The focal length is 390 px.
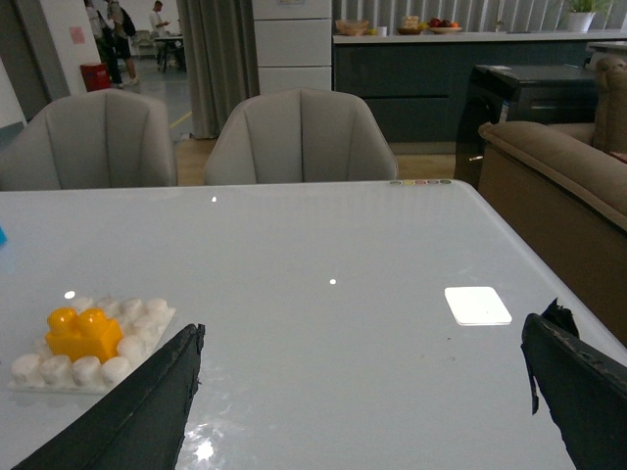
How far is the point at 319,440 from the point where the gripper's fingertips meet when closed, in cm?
29.8

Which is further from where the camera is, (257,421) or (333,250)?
(333,250)

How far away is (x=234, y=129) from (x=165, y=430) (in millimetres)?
974

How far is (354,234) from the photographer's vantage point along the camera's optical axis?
0.68 m

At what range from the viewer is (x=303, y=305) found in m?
0.52

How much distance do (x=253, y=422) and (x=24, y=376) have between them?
0.785 feet

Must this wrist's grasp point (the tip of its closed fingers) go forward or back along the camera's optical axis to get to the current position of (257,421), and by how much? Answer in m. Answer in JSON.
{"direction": "forward", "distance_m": 0.268}

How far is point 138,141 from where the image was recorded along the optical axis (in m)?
1.02

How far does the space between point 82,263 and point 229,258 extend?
0.23m

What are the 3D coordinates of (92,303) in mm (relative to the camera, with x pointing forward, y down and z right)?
(482, 79, -276)

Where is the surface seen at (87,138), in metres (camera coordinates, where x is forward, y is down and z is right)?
(1.057, -0.277, -0.619)

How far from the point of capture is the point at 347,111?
0.99m

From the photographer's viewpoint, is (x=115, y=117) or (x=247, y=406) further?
(x=115, y=117)

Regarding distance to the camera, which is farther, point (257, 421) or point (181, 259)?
point (181, 259)

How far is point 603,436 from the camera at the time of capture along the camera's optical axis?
0.07 m

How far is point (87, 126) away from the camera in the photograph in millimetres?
1050

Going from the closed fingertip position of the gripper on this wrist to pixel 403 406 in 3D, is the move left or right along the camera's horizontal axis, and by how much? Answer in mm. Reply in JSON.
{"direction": "right", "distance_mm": 79}

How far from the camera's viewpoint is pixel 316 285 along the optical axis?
0.56 meters

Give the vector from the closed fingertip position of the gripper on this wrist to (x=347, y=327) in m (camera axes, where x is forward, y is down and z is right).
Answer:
(0.379, 0.085, 0.033)

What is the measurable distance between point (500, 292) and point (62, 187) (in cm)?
114.0

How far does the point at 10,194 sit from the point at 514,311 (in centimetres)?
101.4

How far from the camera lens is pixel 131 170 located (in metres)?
1.05

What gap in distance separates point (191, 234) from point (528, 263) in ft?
1.83

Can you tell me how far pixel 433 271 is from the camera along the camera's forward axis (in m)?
0.58

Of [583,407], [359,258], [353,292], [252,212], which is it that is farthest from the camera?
[252,212]

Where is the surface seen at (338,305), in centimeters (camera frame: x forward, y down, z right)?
(51.8, 8.7, 3.2)

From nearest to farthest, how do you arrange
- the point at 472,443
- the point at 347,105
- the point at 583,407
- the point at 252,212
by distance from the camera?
1. the point at 583,407
2. the point at 472,443
3. the point at 252,212
4. the point at 347,105
